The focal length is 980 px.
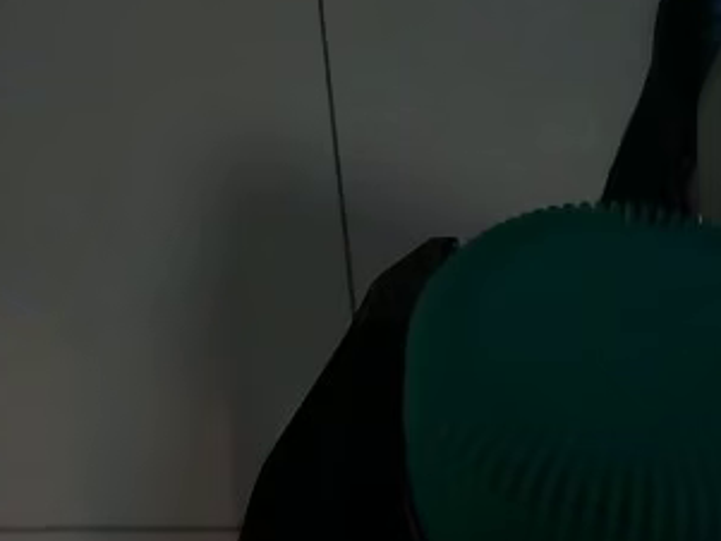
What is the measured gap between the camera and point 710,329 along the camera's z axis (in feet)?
0.219

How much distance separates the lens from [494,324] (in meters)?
0.069

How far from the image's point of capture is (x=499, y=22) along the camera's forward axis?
616 millimetres

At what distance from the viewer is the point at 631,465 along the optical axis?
0.201 ft

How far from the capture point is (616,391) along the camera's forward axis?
0.212 feet

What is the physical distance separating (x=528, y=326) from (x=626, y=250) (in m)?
0.011

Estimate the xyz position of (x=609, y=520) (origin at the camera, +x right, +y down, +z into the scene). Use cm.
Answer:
(1.5, 1.5, 6.0)

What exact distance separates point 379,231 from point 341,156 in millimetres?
59

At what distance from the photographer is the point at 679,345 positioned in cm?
6.6

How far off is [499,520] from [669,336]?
17 millimetres

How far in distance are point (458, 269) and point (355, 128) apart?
1.973 ft

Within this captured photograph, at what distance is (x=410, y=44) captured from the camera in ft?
2.089

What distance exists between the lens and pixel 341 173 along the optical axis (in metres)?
0.682

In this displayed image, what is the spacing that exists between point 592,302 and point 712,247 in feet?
0.037

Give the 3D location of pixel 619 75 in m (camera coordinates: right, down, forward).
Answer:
(0.168, -0.126, 0.606)

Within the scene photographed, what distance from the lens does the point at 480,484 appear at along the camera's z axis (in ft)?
0.210

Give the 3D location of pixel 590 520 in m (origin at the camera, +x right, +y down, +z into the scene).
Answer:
(0.014, 0.015, 0.061)
